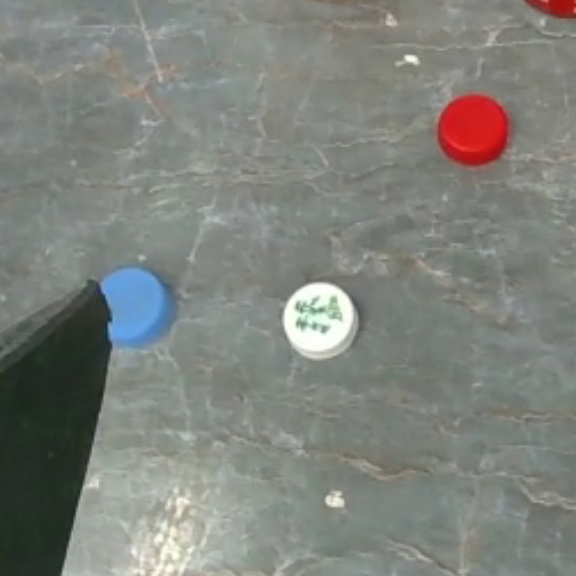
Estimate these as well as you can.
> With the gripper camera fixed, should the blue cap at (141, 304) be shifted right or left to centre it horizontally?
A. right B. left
A
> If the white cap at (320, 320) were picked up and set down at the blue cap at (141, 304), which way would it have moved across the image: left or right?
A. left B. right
A
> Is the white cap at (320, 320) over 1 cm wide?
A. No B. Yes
B
